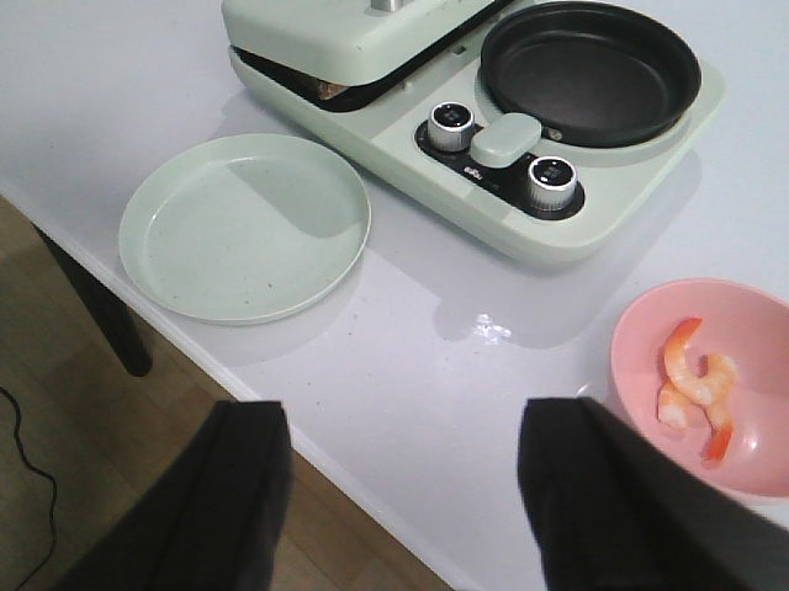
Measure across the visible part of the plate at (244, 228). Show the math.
Physical size ≈ 18.3 cm
Opposite edges: (120, 229), (367, 229)
Apparent size = 367 − 120 = 247 px
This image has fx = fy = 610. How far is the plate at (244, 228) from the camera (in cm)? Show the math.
Depth = focal length × physical size ÷ apparent size = 610 × 18.3 ÷ 247 = 45.2 cm
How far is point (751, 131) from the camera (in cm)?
54.4
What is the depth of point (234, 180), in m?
0.50
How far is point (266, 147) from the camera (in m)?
0.51
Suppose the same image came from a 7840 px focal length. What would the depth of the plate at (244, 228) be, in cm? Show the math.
Depth = focal length × physical size ÷ apparent size = 7840 × 18.3 ÷ 247 = 580.9 cm
